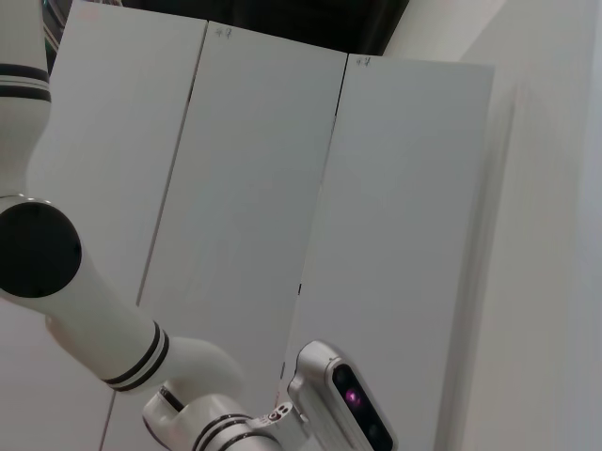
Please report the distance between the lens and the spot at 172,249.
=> About 1.47m
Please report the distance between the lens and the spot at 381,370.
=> About 1.39m
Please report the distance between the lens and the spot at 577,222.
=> About 0.90m
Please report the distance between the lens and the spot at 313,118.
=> About 1.48m
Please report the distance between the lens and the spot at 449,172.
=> About 1.39m
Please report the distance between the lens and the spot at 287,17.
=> About 4.31m
